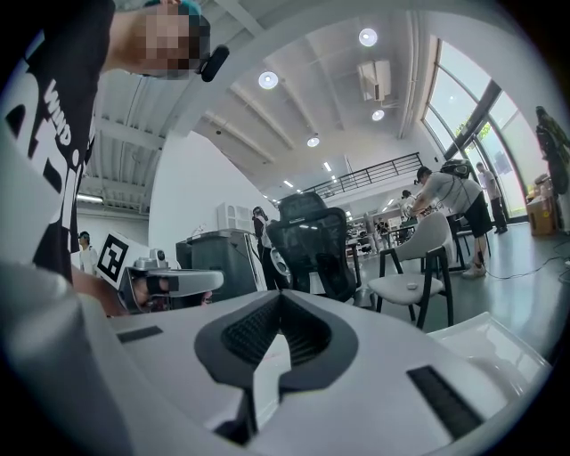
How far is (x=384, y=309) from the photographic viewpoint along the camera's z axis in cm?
100.8

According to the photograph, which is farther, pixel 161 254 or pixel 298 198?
pixel 298 198

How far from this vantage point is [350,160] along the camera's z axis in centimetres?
508.5

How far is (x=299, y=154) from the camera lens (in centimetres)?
588.5

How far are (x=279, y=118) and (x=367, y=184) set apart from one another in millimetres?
4375

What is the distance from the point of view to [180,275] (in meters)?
0.143

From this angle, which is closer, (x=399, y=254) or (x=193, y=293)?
(x=193, y=293)

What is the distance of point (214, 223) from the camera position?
94.11 inches

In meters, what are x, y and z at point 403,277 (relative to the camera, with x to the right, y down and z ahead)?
(0.746, 0.331, 0.662)

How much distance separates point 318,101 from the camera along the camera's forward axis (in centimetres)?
373.3

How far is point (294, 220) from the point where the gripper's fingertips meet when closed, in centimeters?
67.0

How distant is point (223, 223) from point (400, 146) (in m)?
6.751

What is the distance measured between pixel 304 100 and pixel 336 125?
1.786 meters

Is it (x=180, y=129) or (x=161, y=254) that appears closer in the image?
(x=161, y=254)

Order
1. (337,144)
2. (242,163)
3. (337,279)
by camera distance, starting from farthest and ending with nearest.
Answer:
1. (242,163)
2. (337,144)
3. (337,279)

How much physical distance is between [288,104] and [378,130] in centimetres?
383.4

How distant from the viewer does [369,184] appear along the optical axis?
15.107ft

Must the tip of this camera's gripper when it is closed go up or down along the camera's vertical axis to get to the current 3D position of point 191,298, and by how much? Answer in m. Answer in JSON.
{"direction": "down", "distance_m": 0.059}

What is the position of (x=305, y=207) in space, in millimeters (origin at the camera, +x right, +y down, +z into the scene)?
(121, -102, 782)

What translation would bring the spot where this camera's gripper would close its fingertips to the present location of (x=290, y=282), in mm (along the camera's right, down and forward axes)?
(48, 381, 862)

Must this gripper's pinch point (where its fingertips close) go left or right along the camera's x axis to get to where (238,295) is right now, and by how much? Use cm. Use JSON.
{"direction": "left", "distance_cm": 39.1}

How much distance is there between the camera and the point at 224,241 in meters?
1.122

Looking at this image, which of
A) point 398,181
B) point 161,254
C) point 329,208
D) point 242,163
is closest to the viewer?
point 161,254

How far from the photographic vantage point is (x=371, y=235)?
4464 mm

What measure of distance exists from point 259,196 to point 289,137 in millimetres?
3520

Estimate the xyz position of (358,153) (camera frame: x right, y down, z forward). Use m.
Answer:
(3.077, -3.020, 4.872)

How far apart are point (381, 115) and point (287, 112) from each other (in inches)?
138.04
